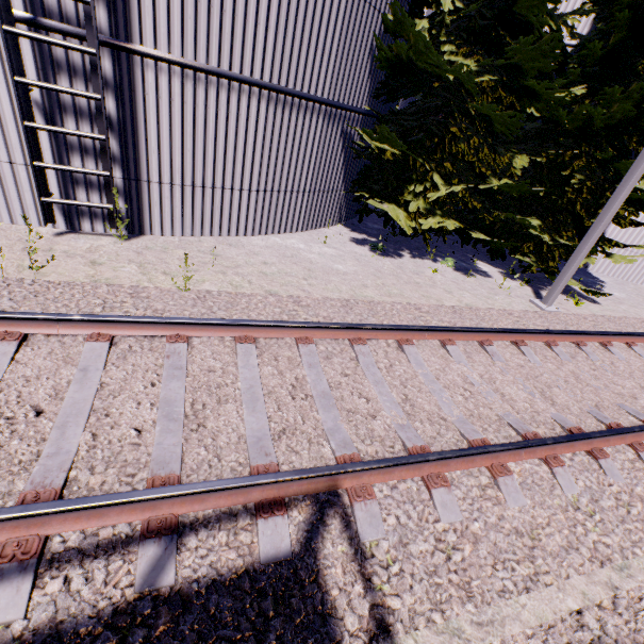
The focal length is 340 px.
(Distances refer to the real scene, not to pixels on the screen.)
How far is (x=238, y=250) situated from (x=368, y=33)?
524 centimetres

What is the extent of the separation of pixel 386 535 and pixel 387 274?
225 inches

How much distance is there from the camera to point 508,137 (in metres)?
7.25

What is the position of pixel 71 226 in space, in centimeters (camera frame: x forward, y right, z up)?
(596, -430, 164)

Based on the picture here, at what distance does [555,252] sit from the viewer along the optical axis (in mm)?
9580

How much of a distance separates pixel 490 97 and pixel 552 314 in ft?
17.3

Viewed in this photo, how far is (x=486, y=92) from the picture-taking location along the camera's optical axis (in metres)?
7.88

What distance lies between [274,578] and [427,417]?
2.30 m

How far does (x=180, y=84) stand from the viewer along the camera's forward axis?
545 cm

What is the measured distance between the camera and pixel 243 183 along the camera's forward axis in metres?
6.87

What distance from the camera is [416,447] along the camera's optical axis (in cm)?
336

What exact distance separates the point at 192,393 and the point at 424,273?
6352 millimetres

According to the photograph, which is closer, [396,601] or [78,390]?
[396,601]

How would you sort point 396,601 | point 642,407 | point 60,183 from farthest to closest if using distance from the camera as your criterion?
point 60,183, point 642,407, point 396,601

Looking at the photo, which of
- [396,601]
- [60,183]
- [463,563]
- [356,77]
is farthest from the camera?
[356,77]

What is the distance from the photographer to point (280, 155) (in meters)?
7.06

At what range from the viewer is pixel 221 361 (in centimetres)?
391

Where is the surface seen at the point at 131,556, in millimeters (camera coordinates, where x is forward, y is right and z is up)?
(2215, -1242, -1533)

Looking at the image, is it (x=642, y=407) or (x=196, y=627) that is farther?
(x=642, y=407)

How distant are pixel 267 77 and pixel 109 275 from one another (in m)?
4.32

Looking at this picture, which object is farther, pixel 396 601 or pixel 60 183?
pixel 60 183

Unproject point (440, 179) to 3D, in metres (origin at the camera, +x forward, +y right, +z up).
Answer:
(7.96, 2.76, 3.31)

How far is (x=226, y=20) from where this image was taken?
533 cm
